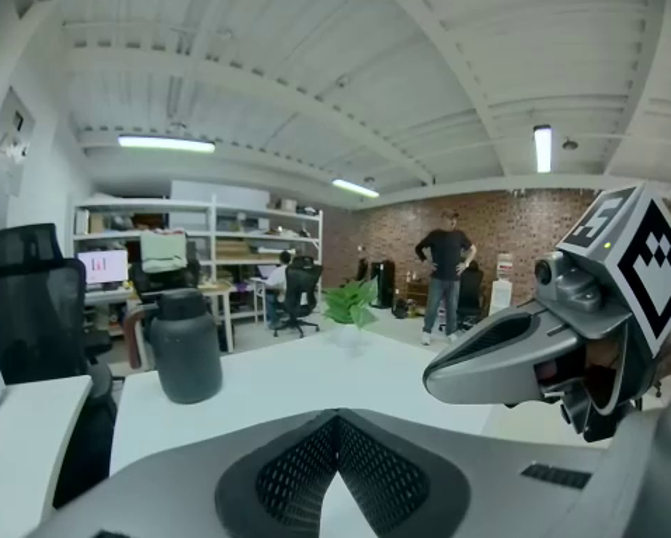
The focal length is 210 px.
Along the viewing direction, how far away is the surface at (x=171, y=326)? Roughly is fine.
about 32 centimeters
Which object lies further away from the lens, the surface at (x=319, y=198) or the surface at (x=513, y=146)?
the surface at (x=319, y=198)
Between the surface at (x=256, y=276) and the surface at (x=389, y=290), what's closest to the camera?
the surface at (x=256, y=276)
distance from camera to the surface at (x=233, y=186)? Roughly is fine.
about 382 centimeters
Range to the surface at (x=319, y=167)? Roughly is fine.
about 410 centimeters
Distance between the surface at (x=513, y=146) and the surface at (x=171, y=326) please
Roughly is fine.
about 390 centimeters
